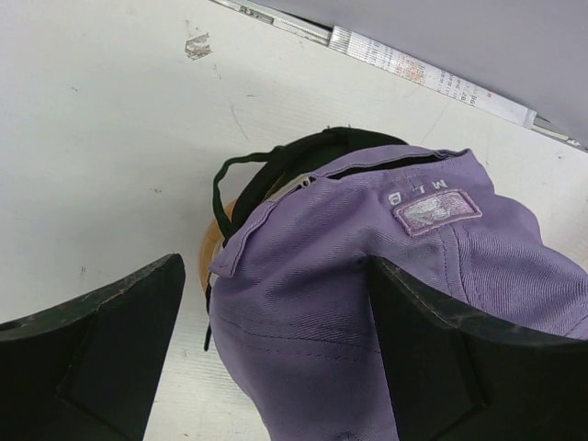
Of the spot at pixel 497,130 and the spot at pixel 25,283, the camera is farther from the spot at pixel 497,130.
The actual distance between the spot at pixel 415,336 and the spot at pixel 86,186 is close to 33.3 centimeters.
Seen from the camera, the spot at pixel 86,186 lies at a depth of 33.5 centimeters.
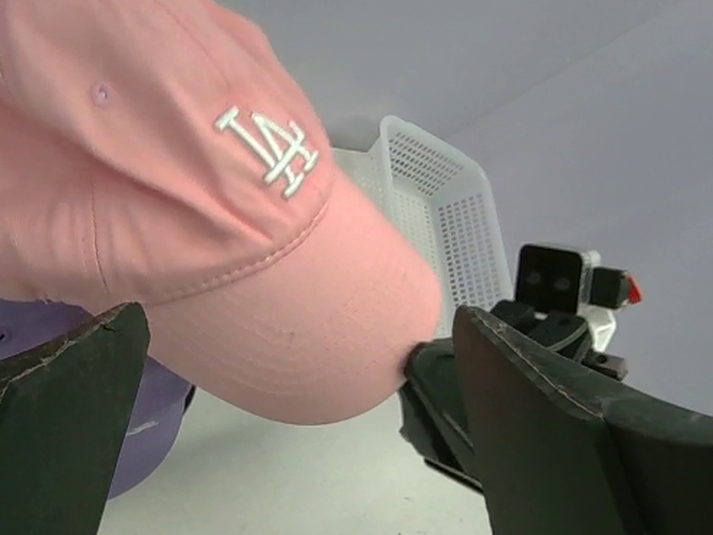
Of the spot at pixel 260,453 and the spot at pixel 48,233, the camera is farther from the spot at pixel 260,453.
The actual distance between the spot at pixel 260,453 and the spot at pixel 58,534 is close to 53.8 centimeters.
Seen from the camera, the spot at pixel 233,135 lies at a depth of 19.9 centimeters.
